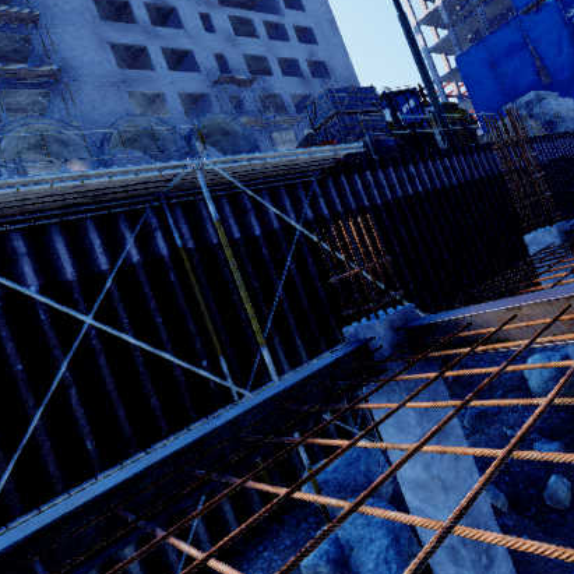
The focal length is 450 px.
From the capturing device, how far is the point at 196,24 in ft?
129

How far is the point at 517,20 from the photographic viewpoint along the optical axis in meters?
42.5

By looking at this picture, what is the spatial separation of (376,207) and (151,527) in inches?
400

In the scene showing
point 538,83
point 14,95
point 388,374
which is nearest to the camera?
point 388,374

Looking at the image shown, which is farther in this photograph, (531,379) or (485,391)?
(485,391)

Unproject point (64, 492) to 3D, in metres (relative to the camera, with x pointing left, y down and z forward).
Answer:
(2.97, 2.77, 6.74)

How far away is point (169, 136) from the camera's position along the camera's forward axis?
31.0 feet

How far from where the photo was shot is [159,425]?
24.8 feet

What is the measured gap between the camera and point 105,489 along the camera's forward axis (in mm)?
3090

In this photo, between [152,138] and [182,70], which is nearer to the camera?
[152,138]

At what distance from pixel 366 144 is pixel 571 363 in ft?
39.1

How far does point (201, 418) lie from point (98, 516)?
5111 mm

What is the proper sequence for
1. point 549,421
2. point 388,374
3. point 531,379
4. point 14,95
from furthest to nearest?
point 14,95, point 531,379, point 549,421, point 388,374

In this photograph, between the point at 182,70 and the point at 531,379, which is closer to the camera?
the point at 531,379

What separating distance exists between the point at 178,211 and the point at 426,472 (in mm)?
6139

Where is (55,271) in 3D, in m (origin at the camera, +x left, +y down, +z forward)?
(3.47, -0.27, 7.31)

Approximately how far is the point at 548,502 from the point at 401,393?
4693 millimetres

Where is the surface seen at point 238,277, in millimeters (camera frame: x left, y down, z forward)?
(700, -173, 6967)

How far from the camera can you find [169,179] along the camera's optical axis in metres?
7.69

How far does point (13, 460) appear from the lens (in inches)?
254

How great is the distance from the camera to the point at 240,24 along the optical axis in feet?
146

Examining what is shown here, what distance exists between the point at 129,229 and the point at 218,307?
2.07 metres

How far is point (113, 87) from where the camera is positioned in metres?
34.1
